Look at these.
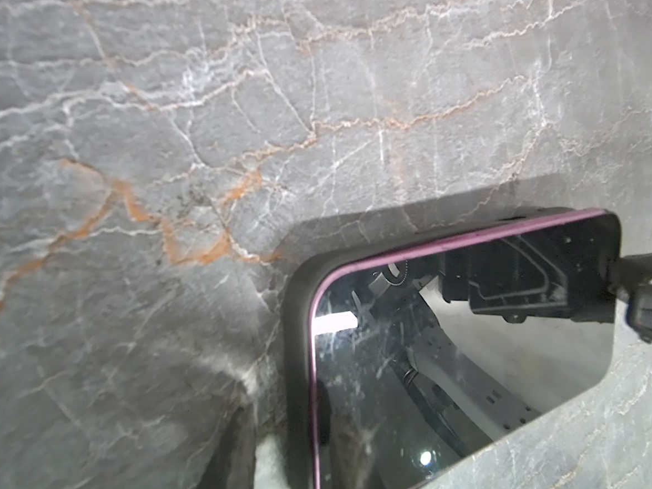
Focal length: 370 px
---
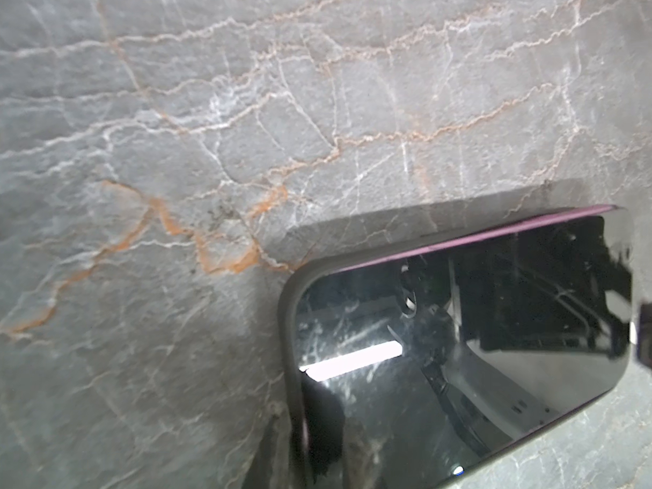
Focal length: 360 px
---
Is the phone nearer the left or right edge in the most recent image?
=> right
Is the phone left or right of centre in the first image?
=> right
